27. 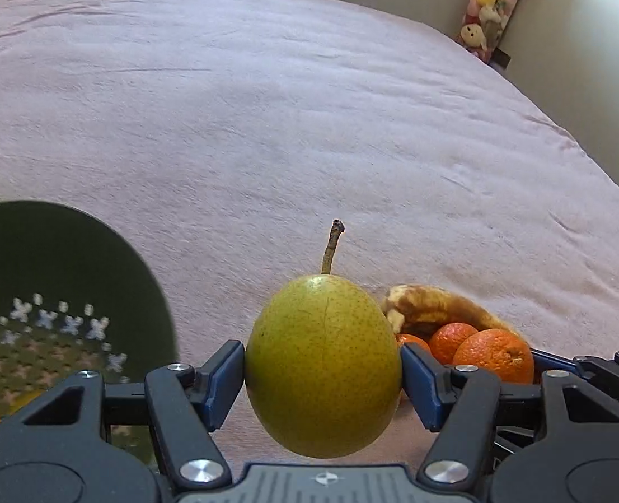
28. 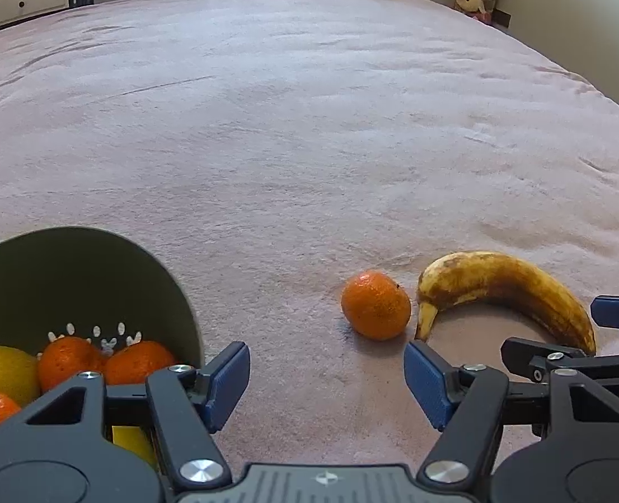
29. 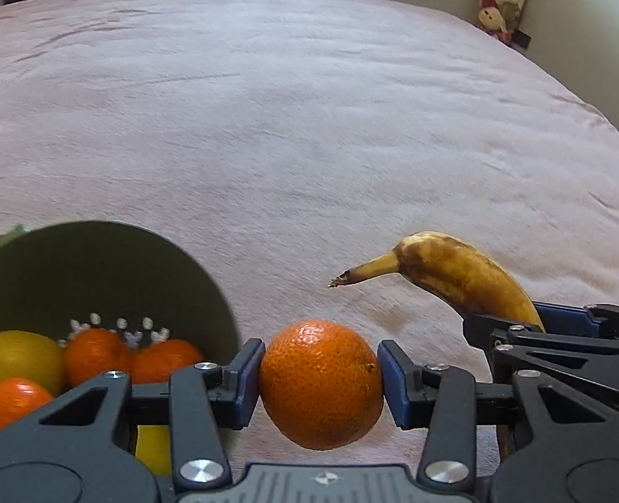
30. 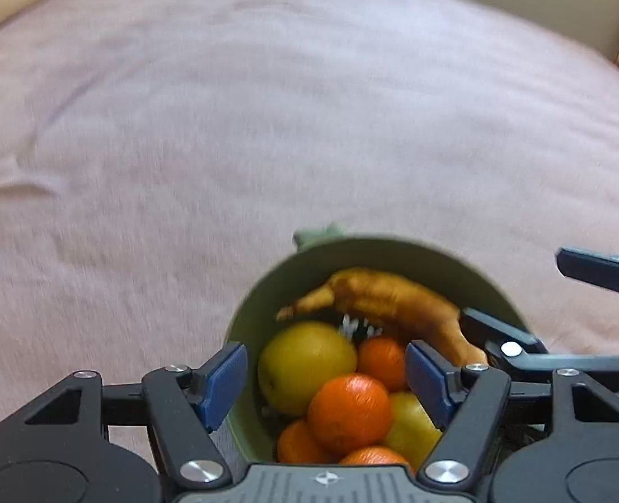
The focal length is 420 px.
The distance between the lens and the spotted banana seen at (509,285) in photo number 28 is 28 cm.
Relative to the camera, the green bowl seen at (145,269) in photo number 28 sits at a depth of 22 cm.
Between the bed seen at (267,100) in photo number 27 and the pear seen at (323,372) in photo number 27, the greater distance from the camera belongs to the bed.
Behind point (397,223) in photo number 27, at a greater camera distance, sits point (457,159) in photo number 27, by 16 cm.
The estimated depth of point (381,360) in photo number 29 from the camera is 14 cm.
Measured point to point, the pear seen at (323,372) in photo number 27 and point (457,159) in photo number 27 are 54 cm apart.
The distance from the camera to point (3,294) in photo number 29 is 22 cm.
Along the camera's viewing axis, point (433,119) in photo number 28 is 53 cm out.
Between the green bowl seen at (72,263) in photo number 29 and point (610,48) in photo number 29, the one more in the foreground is the green bowl seen at (72,263) in photo number 29.
